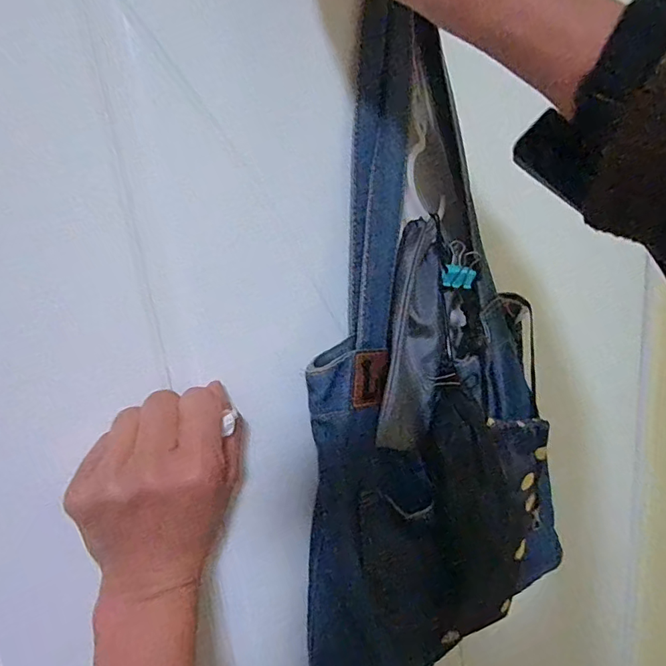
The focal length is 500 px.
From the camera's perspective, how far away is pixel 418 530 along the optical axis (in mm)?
415

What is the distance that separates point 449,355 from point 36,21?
0.321m

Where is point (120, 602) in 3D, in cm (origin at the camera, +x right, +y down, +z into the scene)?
(-11.1, 14.3, 27.6)

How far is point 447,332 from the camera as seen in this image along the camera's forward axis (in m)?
0.389

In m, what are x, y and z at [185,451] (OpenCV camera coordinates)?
(-0.076, 0.063, 0.273)

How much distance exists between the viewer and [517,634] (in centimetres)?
118.3

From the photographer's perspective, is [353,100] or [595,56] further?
[353,100]

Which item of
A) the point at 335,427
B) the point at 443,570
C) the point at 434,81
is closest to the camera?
the point at 335,427

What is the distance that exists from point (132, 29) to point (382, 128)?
0.159m

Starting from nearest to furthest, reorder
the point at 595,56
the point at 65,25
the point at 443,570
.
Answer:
the point at 595,56, the point at 65,25, the point at 443,570

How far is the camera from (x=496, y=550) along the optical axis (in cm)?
44.3

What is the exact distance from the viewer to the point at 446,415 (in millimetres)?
402

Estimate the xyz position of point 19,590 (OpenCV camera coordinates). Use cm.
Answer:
(-17.3, 14.5, 29.8)

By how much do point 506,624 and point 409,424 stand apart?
1117mm

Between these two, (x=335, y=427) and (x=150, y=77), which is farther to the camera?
(x=335, y=427)

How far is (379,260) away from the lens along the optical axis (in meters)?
0.357

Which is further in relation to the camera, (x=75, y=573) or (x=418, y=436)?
(x=418, y=436)

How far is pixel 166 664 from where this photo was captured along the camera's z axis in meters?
0.269

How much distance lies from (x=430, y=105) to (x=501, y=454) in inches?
11.80

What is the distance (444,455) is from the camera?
1.336 ft

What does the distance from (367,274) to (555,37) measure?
185mm

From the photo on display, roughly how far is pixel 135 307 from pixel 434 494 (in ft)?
0.893

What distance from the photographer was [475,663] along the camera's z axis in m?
1.195
